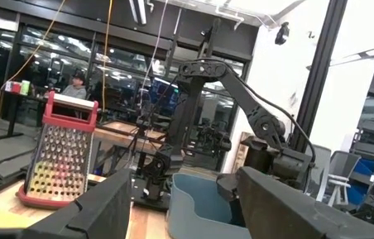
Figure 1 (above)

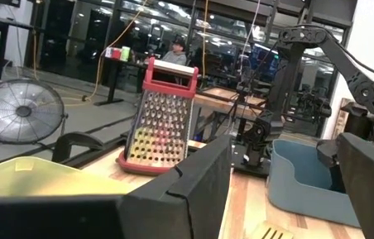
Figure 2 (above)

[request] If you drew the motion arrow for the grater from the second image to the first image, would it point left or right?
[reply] left
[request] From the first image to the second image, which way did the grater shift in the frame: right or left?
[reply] right
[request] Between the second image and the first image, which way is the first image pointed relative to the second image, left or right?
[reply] right
